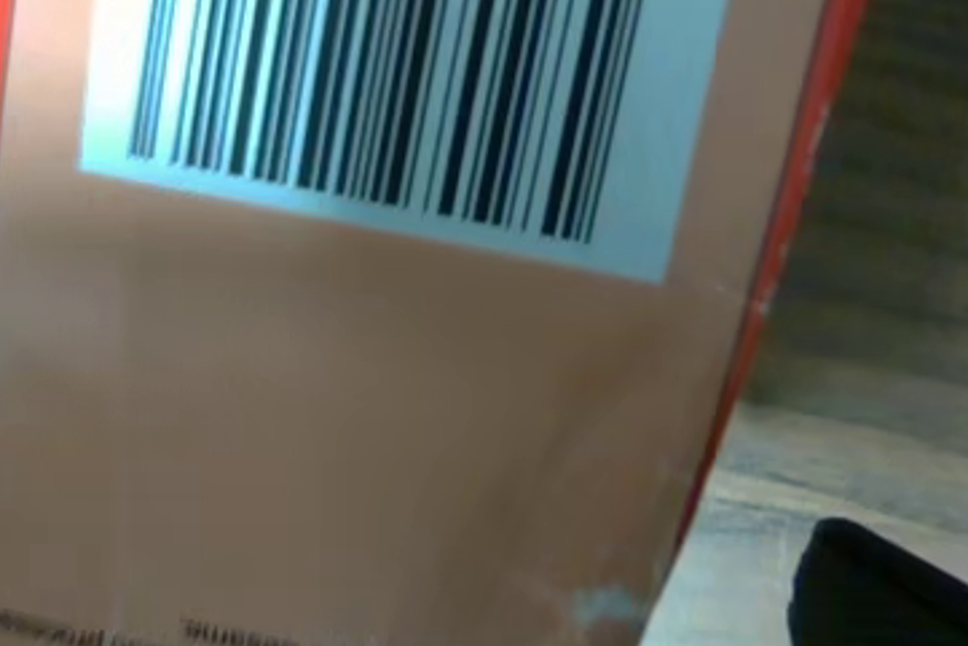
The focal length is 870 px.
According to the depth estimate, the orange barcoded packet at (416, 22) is 5.6 cm from the camera.
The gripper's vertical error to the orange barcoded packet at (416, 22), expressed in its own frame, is 6.1 cm up.
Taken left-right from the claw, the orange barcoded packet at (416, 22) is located 0.3 cm right.
